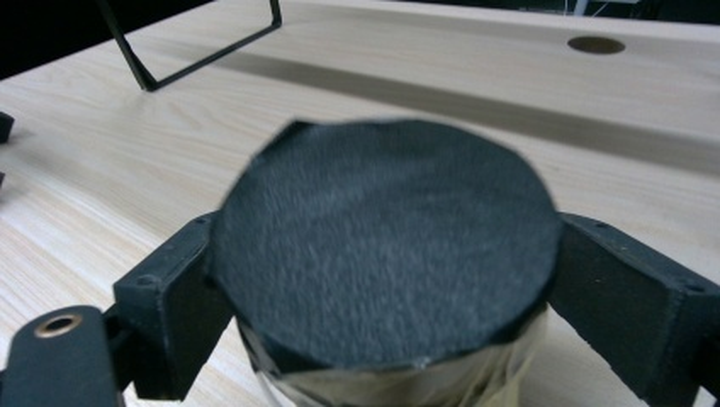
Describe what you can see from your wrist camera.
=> A round object with a dark, flat top and pale, see-through-looking sides sits between two black gripper jaws. Beneath it is a light wood-grain tabletop with a round hole towards the back. A thin dark frame stands on the table at the upper left, and the background beyond is dark.
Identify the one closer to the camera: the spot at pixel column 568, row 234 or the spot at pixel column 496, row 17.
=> spot at pixel column 568, row 234
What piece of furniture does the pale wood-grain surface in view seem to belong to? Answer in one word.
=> Table
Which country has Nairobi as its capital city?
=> Nairobi is the capital city of Kenya.
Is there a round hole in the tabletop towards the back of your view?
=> Yes, there is a round hole in the tabletop near the upper right.
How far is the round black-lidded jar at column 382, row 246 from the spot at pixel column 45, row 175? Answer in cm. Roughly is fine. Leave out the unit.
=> 31
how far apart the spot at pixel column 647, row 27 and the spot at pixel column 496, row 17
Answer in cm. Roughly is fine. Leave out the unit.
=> 15
